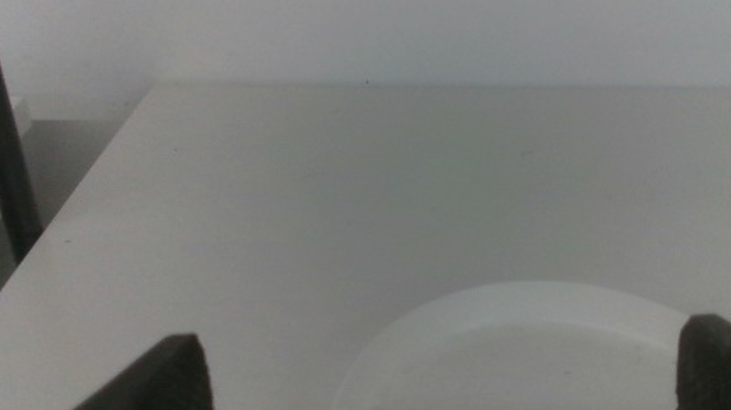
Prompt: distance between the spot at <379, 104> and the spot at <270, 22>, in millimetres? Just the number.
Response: 110

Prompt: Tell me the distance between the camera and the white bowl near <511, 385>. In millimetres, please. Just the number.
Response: 329

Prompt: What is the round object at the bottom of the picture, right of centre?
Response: It looks like a white plate or shallow dish.

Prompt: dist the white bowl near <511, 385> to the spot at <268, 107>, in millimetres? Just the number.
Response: 346

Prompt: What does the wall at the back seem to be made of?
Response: Probably painted plaster or drywall

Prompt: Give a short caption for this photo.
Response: Pale tabletop scene from a gripper camera

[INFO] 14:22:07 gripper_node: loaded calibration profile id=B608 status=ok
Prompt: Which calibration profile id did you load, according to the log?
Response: B608

